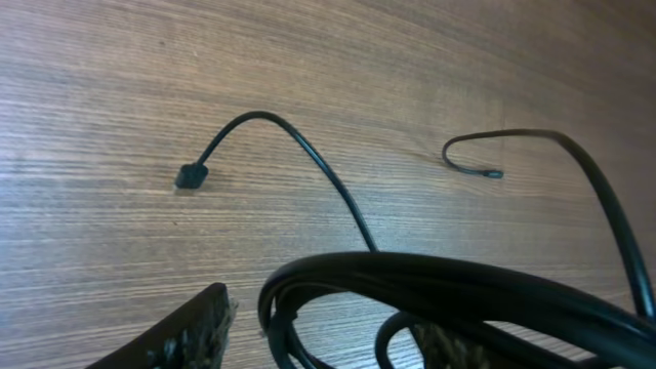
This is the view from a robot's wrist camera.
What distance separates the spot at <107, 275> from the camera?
180 millimeters, roughly.
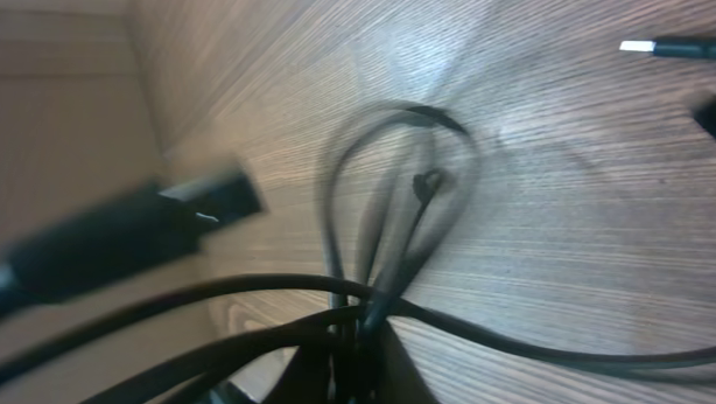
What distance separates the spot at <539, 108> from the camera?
199 millimeters, roughly.
